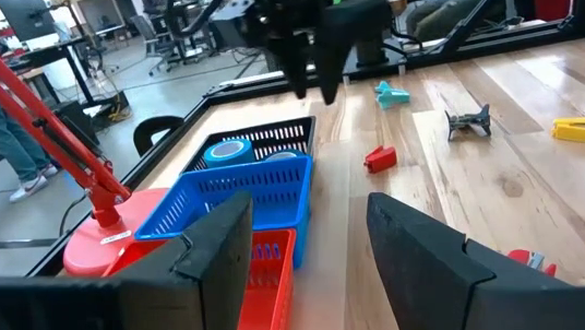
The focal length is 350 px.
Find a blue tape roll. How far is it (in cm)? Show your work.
Location: (230, 153)
Edges: (204, 156), (252, 149)
Size in the image = sqrt((252 - 204)**2 + (156 - 149)**2) = 49 px
True size ~ 6.4 cm
Depth = focal length * true size / size in the image = 350 * 6.4 / 49 = 45.7 cm
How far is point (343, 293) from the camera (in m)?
0.289
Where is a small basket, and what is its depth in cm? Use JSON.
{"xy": [284, 134], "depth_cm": 48.6}
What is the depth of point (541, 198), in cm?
31.8
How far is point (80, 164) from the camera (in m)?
0.371
